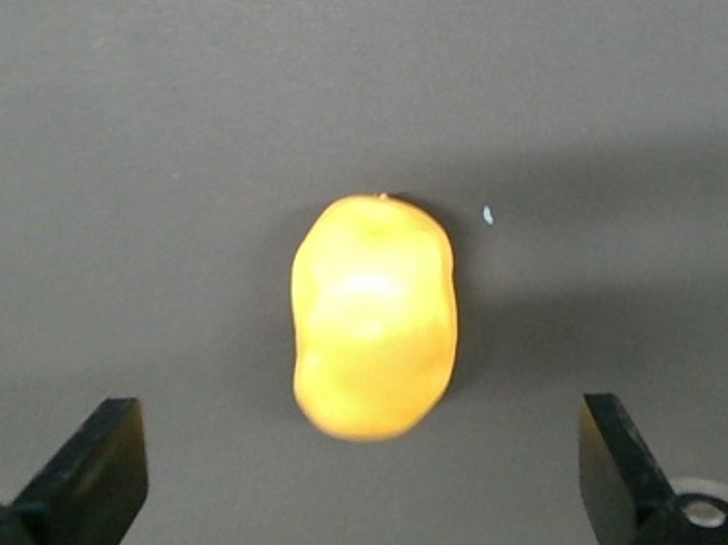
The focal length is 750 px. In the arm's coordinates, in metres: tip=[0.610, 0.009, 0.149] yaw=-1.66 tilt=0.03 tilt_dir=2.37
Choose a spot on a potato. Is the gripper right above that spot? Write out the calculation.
Potato: at (371, 313)
Spot straight below the gripper: (387, 310)
Error right in the image ≈ -0.005 m
Error up in the image ≈ -0.001 m
Image right, in the arm's axes = (cos(yaw), sin(yaw)) = (cos(-1.66), sin(-1.66)) = (-0.089, -0.996)
Image up, in the arm's axes = (-sin(yaw), cos(yaw)) = (0.996, -0.089)
Move = error right × image right + error up × image up = -0.005 × (-0.089, -0.996) + (-0.001) × (0.996, -0.089) = (-0.001, 0.005) m
Goal = tip + move = (0.610, 0.009) + (-0.001, 0.005) = (0.609, 0.014) m
Distance to move = √((-0.001)² + 0.005²) = 0.005 m
Lined up (within 0.02 m)? 0.005 < 0.02, so yes
